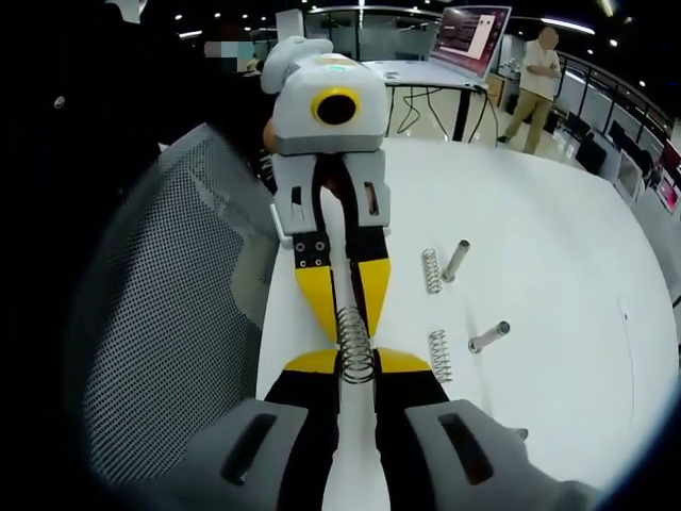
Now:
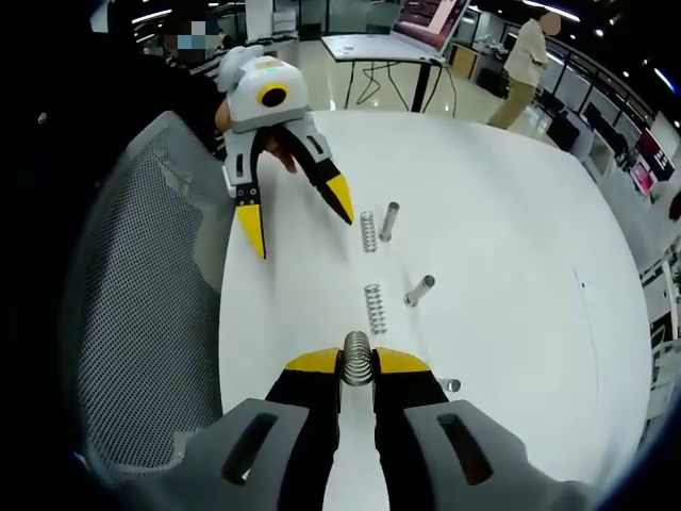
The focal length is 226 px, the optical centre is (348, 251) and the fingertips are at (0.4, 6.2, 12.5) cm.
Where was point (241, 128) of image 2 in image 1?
[291, 149]
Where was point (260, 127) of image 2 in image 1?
[318, 153]
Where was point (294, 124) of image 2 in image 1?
[360, 158]
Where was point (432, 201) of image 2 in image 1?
[492, 238]
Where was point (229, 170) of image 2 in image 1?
[280, 210]
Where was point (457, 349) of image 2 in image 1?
[519, 396]
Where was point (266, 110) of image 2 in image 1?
[327, 128]
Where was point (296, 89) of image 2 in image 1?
[371, 101]
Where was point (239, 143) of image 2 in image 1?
[292, 172]
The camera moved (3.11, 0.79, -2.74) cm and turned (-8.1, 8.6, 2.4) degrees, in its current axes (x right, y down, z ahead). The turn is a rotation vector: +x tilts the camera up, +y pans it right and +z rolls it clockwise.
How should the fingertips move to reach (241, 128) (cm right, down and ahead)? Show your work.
In image 1: (291, 149)
Lens distortion: too large to triangulate
Depth ≈ 17.0 cm
Right of the camera ≈ -10.0 cm
Down from the camera ≈ -11.5 cm
Offset = (right, down, depth) − fingertips = (-10.0, -11.5, 17.0) − (0.4, 6.2, 12.5) = (-10.4, -17.7, 4.5) cm
Between the fingers? no
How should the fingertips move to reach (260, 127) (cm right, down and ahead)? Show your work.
In image 1: (318, 153)
Lens distortion: too large to triangulate
Depth ≈ 18.4 cm
Right of the camera ≈ -8.6 cm
Down from the camera ≈ -12.2 cm
Offset = (right, down, depth) − fingertips = (-8.6, -12.2, 18.4) − (0.4, 6.2, 12.5) = (-9.0, -18.4, 5.9) cm
Between the fingers? no
